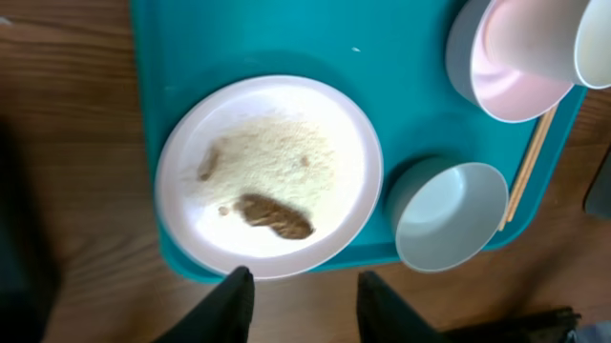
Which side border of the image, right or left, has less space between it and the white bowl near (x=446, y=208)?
Right

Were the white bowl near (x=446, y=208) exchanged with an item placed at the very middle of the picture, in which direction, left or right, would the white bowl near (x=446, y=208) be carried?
Left

